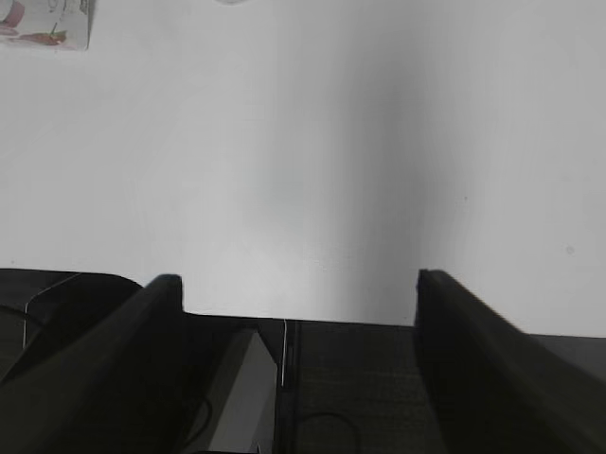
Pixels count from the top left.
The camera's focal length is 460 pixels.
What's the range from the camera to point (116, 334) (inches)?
Roughly 3.5 inches.
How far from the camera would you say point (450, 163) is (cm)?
Roughly 29.8 centimetres.
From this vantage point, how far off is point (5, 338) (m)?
Roughly 1.022 metres.
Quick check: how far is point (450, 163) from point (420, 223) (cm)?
Roughly 4.3 centimetres.
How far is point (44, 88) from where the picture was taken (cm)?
Roughly 31.1 centimetres.
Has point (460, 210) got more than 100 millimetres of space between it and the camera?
Yes.
